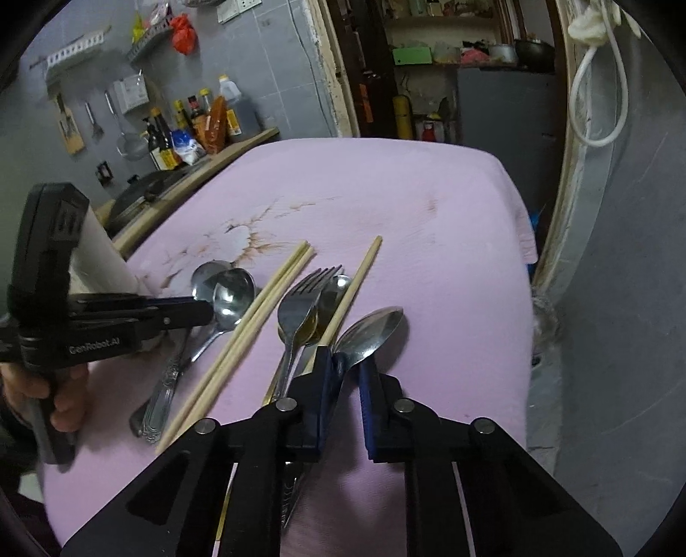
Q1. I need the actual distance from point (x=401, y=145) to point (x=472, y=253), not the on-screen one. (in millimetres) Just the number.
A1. 245

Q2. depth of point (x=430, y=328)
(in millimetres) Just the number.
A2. 134

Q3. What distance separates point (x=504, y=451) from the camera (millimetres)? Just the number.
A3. 53

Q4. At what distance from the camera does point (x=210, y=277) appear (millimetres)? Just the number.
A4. 189

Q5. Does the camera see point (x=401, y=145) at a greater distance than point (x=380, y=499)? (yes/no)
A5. yes

